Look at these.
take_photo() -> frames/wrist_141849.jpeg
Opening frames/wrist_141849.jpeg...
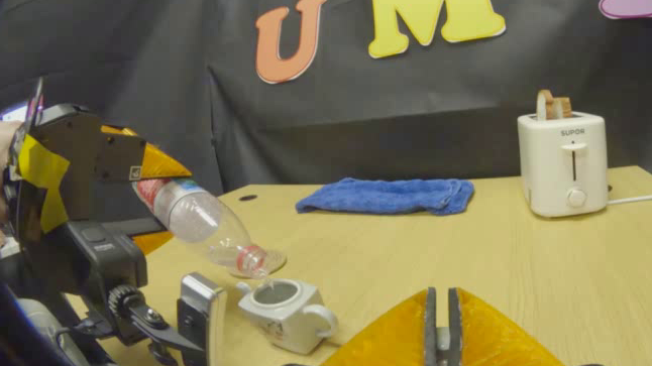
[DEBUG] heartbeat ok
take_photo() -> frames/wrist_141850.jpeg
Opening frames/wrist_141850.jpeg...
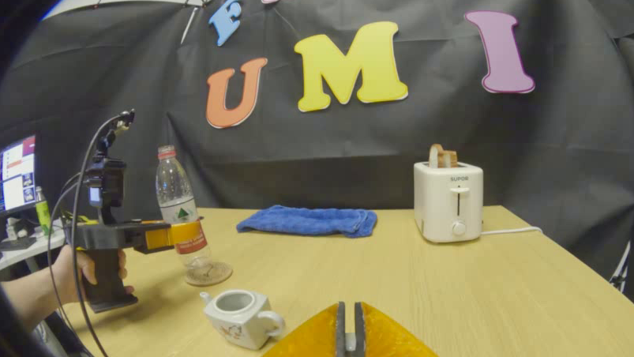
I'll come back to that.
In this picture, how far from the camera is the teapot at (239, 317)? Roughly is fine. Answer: 19 centimeters
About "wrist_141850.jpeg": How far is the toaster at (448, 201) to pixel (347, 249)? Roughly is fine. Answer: 22 centimeters
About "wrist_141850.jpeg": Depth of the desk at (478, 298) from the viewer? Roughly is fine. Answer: 23 centimeters
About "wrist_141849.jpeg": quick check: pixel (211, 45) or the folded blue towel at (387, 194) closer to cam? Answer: the folded blue towel at (387, 194)
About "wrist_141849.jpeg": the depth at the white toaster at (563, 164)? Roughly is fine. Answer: 35 centimeters
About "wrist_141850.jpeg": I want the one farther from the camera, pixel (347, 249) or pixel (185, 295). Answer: pixel (347, 249)
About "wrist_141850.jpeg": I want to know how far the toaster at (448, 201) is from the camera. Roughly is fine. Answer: 41 centimeters
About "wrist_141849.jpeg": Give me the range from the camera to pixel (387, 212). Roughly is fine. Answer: 58 centimeters
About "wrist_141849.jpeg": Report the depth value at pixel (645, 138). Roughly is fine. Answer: 39 centimeters
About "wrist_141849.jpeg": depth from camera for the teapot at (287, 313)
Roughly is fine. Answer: 23 centimeters
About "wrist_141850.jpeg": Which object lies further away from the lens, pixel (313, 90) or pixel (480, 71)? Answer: pixel (313, 90)
